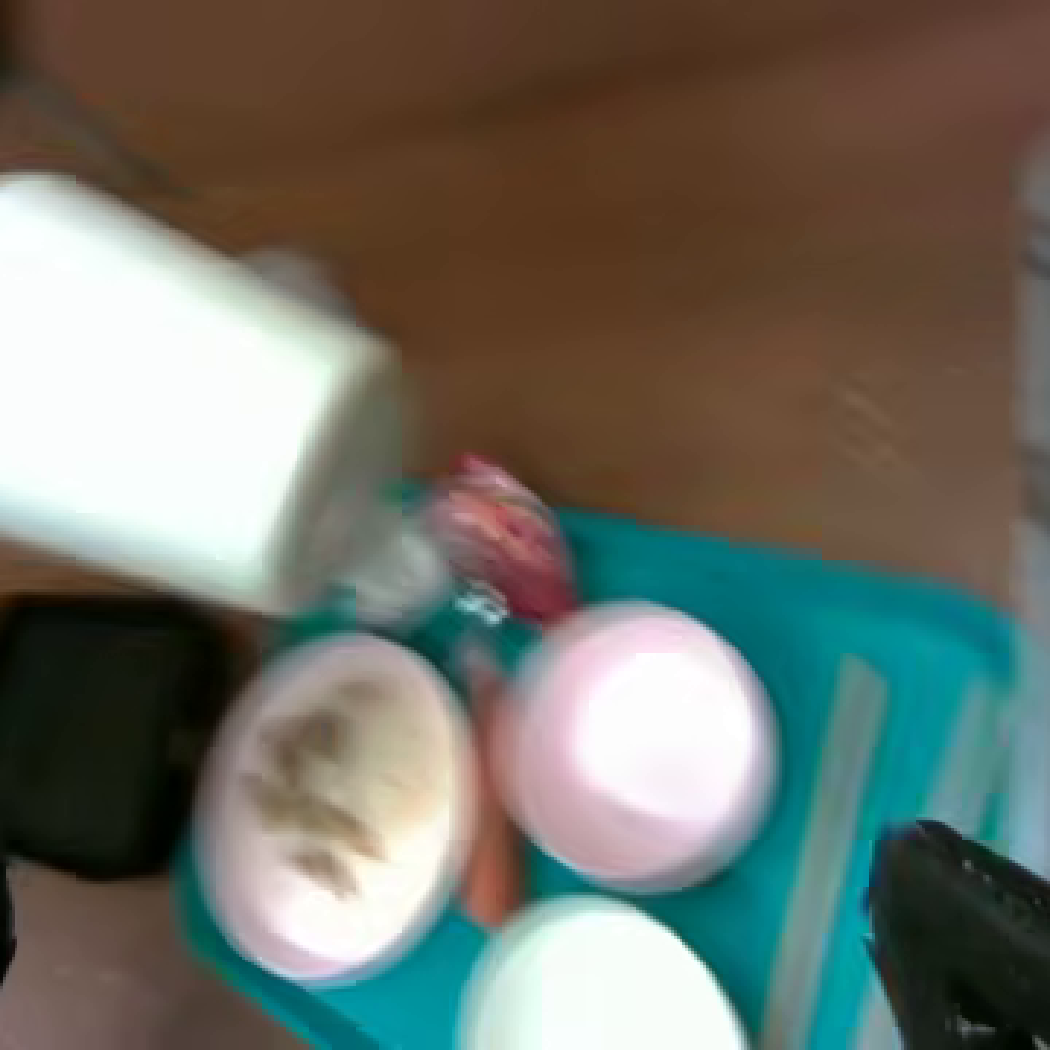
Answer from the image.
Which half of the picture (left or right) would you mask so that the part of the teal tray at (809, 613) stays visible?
left

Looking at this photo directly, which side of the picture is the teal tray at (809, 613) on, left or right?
right

